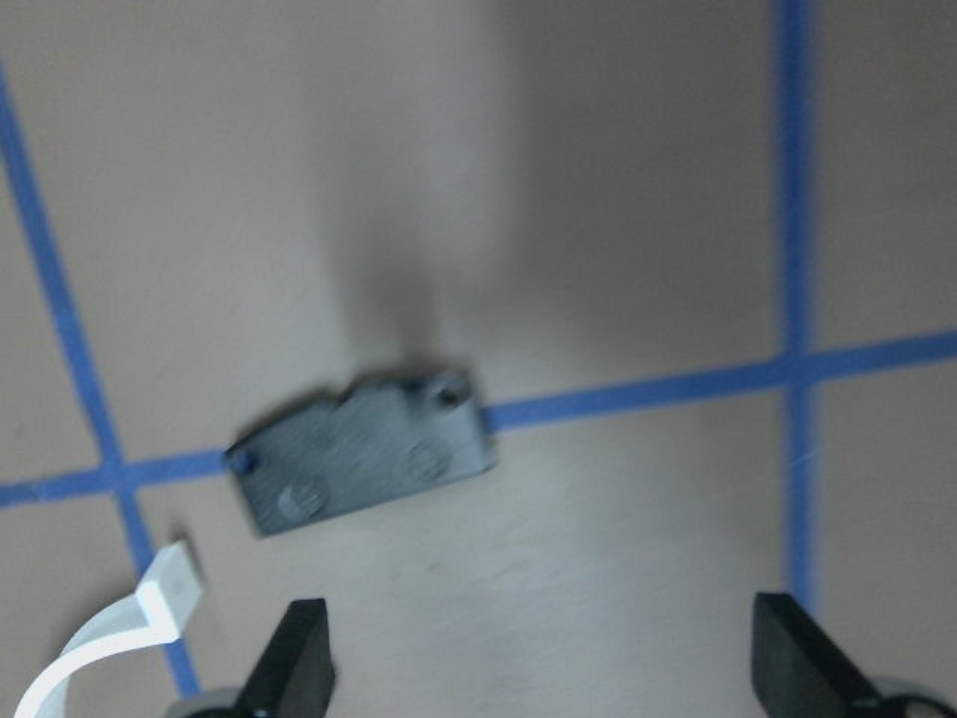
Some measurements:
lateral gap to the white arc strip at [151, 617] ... Left 13.0 cm
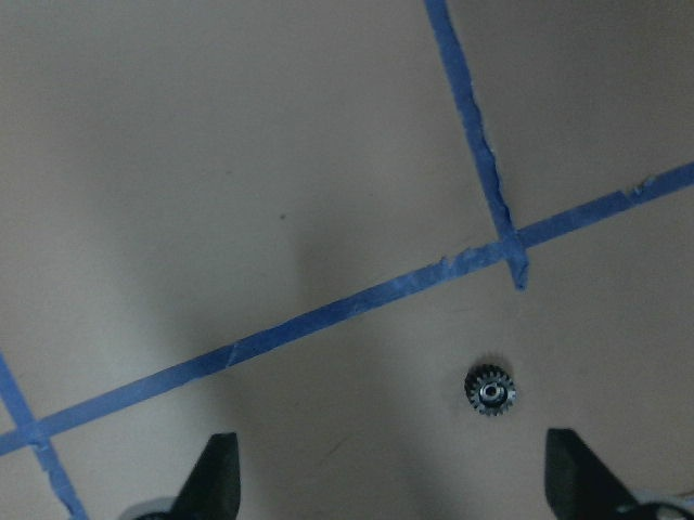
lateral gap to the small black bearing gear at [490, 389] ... Right 5.4 cm
